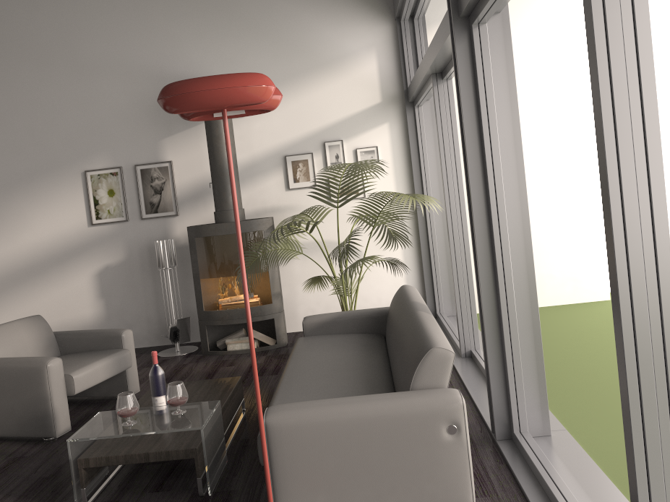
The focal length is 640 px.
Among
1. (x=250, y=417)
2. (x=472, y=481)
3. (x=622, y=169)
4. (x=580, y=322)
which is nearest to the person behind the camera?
(x=622, y=169)

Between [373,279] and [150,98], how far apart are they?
9.77ft

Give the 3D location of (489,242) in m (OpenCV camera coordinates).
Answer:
(0.80, -0.05, 3.32)

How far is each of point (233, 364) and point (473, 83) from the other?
136 inches

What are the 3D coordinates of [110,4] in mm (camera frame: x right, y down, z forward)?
(-2321, -2551, 6484)

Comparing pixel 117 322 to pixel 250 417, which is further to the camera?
pixel 117 322

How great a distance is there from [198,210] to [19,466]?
10.9ft

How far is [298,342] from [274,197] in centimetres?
254

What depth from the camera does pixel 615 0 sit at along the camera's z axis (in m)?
1.66

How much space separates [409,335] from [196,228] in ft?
10.9

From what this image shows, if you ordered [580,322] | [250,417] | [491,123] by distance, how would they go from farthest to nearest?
[580,322]
[250,417]
[491,123]

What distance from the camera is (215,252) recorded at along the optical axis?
5.97 m

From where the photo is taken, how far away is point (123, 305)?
678 cm

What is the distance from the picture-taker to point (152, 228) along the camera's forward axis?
22.0 feet

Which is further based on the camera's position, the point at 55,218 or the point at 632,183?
the point at 55,218

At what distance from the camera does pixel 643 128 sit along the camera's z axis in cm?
170

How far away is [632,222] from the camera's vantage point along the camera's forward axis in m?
1.71

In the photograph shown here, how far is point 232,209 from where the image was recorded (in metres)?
6.00

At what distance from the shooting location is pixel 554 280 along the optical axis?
660 centimetres

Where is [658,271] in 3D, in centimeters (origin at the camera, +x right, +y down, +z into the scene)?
(86, 6, 173)

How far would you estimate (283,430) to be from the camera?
2643 mm

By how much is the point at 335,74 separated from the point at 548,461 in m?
4.55

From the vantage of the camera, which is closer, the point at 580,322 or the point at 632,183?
the point at 632,183
